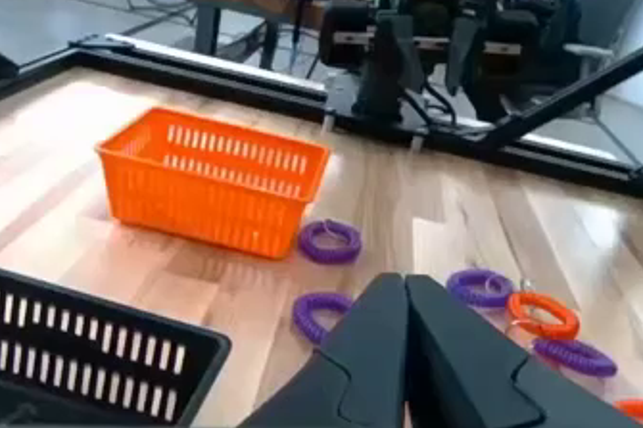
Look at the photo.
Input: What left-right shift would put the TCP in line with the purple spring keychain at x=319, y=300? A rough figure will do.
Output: Roughly 3 centimetres to the left.
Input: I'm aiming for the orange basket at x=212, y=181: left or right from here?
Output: It's left for the orange basket.
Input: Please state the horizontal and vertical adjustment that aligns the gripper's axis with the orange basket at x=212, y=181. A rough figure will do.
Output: It's 11 centimetres to the left and 8 centimetres down.
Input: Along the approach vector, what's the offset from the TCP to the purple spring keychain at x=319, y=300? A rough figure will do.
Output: 26 centimetres.
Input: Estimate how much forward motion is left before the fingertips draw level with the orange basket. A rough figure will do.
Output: I'd say 30 centimetres.
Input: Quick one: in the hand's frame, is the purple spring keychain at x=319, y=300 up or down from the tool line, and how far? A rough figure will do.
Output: It's 14 centimetres down in the gripper's frame.
